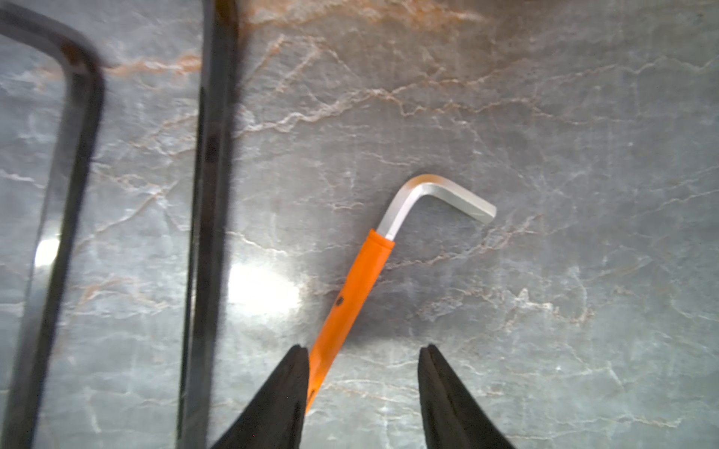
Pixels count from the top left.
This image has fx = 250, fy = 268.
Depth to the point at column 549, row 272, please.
11.6 cm.

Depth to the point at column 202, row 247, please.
10.5 cm.

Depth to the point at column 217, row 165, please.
10.2 cm.

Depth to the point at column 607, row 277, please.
11.8 cm.

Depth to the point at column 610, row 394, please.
12.7 cm.

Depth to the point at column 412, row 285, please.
11.4 cm.

